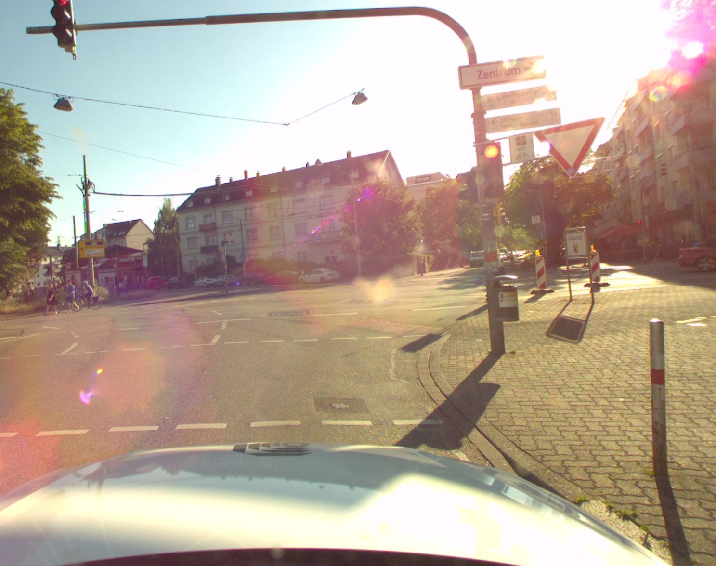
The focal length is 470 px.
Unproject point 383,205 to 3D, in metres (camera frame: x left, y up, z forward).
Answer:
(-2.01, 7.86, 49.25)

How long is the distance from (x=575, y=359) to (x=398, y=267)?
38170mm

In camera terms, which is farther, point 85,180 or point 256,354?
point 85,180

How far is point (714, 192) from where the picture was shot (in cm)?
3708

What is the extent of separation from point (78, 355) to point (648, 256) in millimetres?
39976

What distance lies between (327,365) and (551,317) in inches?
210

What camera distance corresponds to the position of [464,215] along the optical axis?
262 feet

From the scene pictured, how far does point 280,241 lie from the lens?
7105cm

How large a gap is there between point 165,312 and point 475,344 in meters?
11.6

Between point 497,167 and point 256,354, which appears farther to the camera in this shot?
point 256,354

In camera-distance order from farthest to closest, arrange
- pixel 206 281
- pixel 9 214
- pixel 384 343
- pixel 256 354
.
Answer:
pixel 206 281 > pixel 9 214 > pixel 384 343 > pixel 256 354

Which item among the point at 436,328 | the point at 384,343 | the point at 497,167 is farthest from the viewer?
the point at 436,328

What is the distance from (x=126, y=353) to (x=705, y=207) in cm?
3810

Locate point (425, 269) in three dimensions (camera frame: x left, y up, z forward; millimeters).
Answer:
(-6067, 1422, 48402)

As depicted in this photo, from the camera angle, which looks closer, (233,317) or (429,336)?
(429,336)

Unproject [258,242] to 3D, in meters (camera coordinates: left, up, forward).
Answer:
(16.22, 6.28, 72.29)

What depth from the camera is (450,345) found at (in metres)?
8.50

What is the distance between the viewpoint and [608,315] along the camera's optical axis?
1015 cm

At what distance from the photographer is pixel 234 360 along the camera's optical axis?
7.41 metres

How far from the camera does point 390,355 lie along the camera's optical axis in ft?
25.9

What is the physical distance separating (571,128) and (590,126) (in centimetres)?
20

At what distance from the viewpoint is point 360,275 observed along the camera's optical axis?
45785mm

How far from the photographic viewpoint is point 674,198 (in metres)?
43.4
